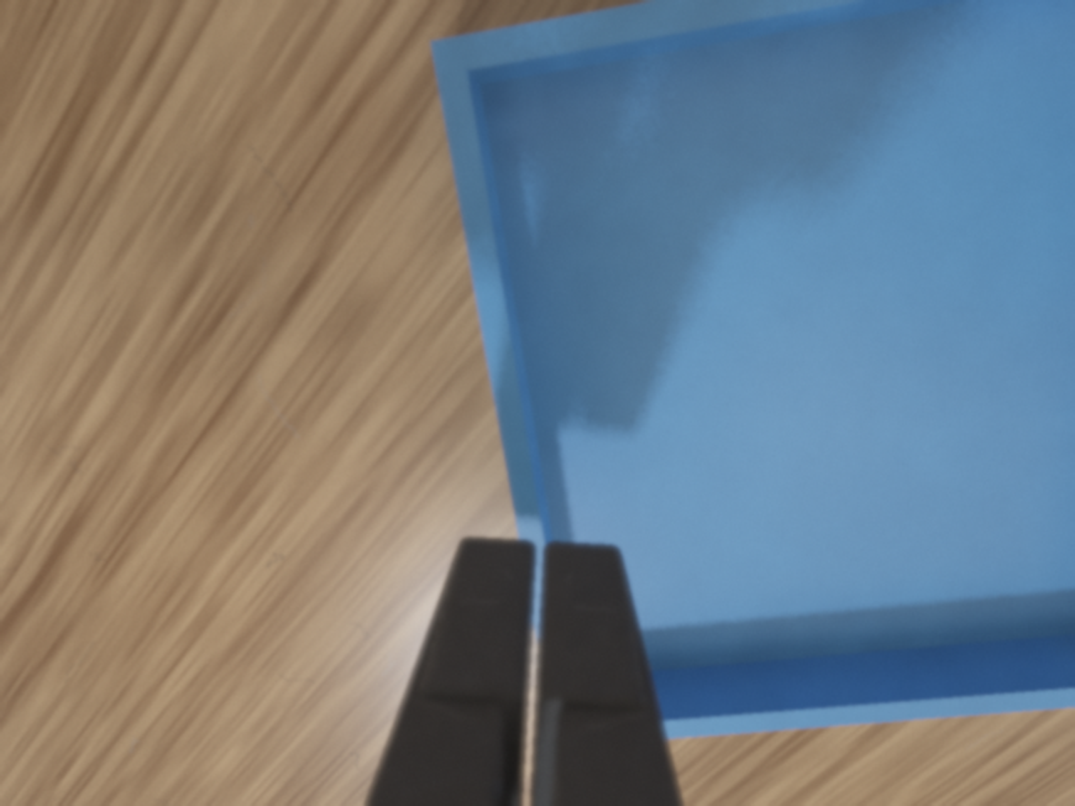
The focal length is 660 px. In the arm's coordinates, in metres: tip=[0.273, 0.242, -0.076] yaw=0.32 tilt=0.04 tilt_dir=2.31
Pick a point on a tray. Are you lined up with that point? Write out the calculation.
Tray: pixel (790, 338)
Spot straight below the gripper: (542, 542)
Gap right in the picture: about 0.038 m
Gap up in the picture: about 0.033 m
Picture right, in the arm's axes = (cos(yaw), sin(yaw)) = (cos(0.32), sin(0.32)) = (0.949, 0.315)
Picture up, in the arm's axes = (-sin(yaw), cos(yaw)) = (-0.315, 0.949)
Move = gap right * picture right + gap up * picture up = 0.038 * (0.949, 0.315) + 0.033 * (-0.315, 0.949) = (0.026, 0.043) m
New position = tip + move = (0.273, 0.242) + (0.026, 0.043) = (0.299, 0.285) m
Length of the move = sqrt(0.026^2 + 0.043^2) = 0.050 m
Lined up (within 0.02 m)? 0.050 >= 0.02, so no
